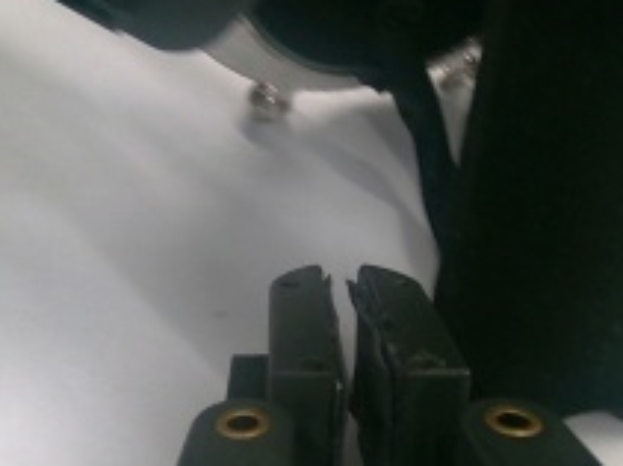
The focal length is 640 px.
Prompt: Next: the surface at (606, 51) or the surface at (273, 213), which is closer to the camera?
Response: the surface at (606, 51)

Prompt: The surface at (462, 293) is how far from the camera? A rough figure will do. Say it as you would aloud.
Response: ten centimetres

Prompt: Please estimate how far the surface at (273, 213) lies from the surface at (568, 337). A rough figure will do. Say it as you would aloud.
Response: seven centimetres

